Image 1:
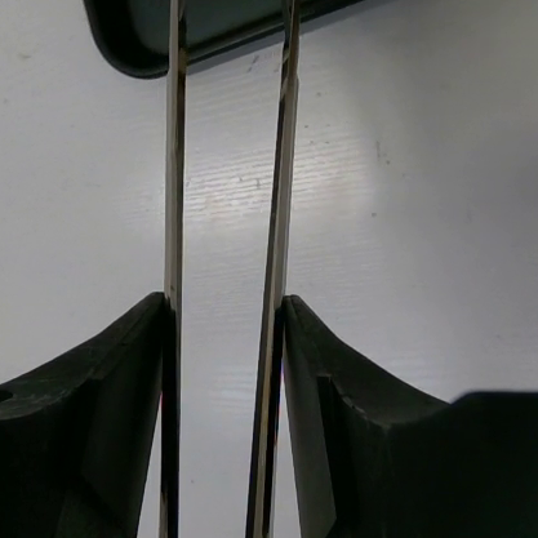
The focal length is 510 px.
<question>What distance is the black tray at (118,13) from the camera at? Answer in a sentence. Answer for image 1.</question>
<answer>I'd estimate 29.6 centimeters.</answer>
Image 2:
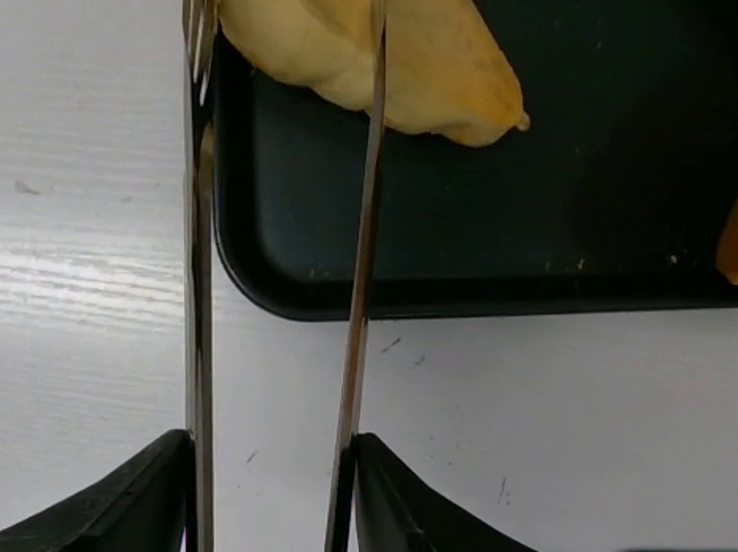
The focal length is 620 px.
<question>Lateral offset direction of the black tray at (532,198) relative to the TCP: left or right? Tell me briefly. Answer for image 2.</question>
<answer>Right, no doubt.</answer>
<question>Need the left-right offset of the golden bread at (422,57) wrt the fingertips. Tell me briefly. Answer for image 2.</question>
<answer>Best guess: 4.9 centimeters right.</answer>
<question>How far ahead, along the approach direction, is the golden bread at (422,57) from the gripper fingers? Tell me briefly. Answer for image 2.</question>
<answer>Roughly 13.8 centimeters ahead of the tips.</answer>
